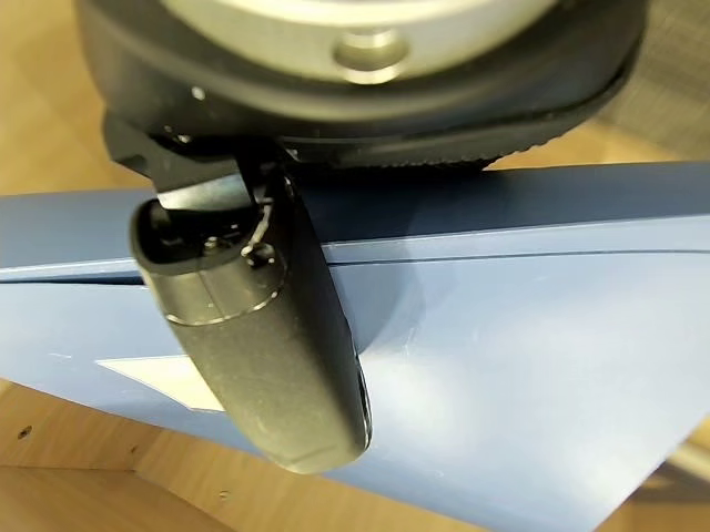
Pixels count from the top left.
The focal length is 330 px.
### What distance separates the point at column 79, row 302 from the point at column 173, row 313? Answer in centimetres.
~7.3 centimetres

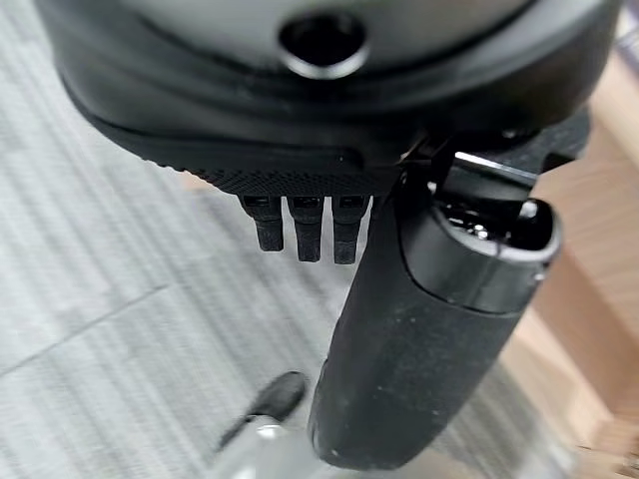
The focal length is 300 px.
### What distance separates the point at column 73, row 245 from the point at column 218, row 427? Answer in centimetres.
~41.1 centimetres

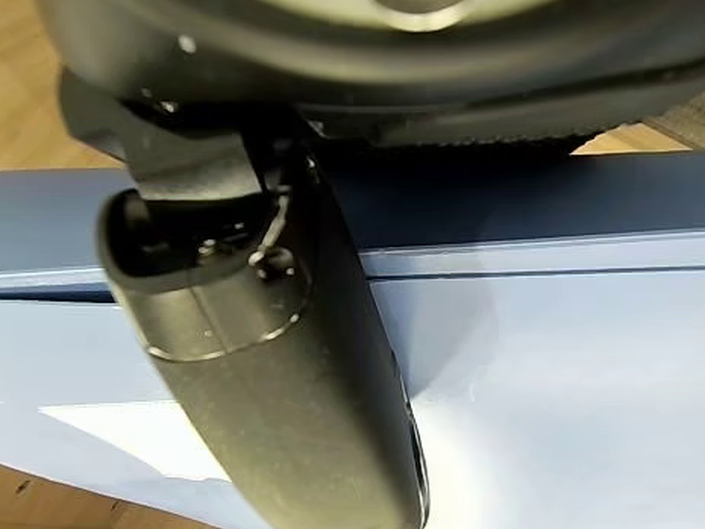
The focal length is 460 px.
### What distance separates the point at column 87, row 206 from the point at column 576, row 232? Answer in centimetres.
~10.8 centimetres

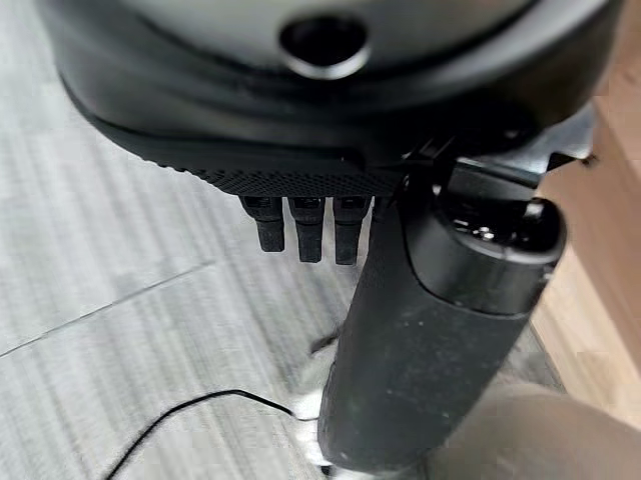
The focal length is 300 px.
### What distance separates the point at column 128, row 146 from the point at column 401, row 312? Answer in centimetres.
~6.6 centimetres

